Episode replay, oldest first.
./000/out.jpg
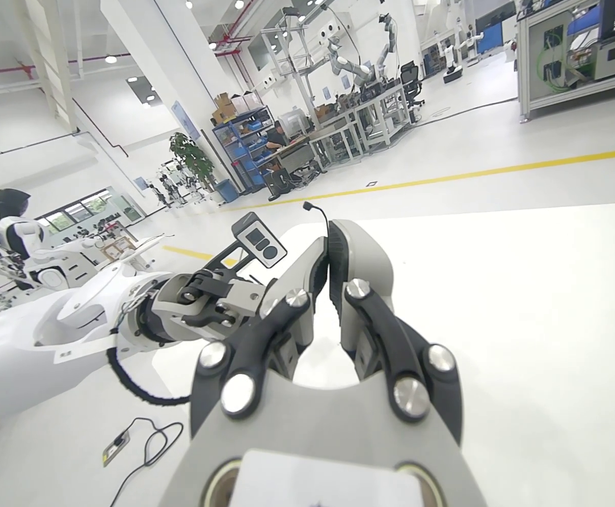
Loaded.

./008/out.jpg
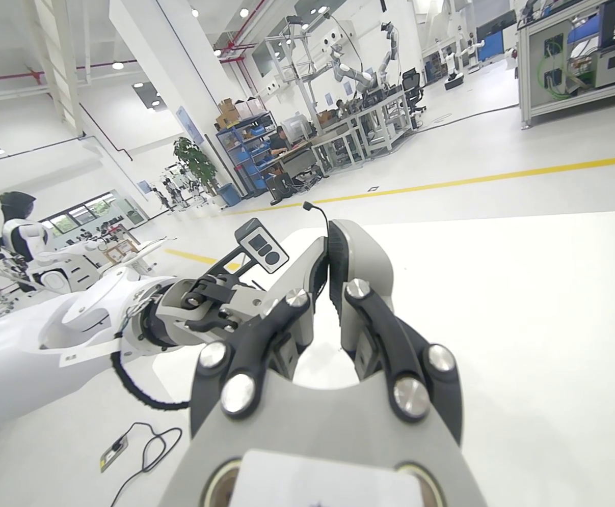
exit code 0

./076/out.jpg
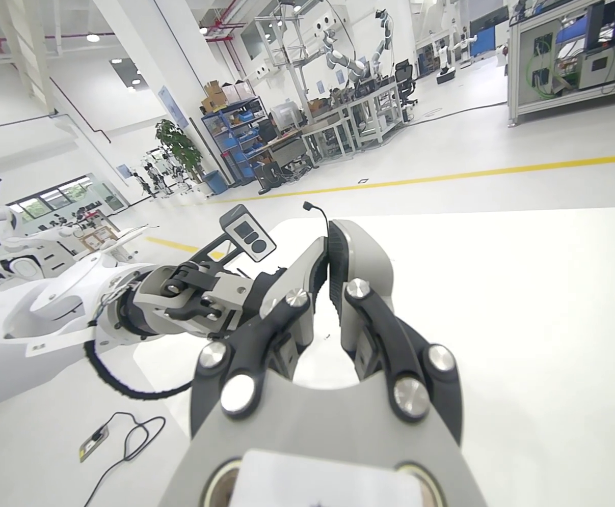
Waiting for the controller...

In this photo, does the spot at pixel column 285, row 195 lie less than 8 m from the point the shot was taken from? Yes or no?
yes
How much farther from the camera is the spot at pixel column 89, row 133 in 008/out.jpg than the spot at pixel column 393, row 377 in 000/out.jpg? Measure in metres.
5.74
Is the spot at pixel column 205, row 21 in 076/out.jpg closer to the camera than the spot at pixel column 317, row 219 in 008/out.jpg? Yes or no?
no
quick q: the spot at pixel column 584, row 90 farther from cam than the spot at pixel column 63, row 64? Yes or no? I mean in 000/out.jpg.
no
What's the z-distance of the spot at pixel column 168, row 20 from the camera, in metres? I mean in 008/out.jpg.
3.64
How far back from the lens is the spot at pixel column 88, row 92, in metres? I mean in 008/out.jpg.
5.55
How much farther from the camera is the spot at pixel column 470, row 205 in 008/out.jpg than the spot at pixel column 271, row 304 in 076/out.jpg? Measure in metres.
1.56
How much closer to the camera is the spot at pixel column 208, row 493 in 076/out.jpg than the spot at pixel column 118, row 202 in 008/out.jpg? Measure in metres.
6.05
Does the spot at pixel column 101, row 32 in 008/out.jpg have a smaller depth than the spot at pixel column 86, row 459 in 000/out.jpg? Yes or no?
no
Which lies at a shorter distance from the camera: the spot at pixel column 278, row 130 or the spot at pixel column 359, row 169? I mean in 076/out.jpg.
spot at pixel column 359, row 169
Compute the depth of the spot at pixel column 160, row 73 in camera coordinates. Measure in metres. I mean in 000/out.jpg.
3.79
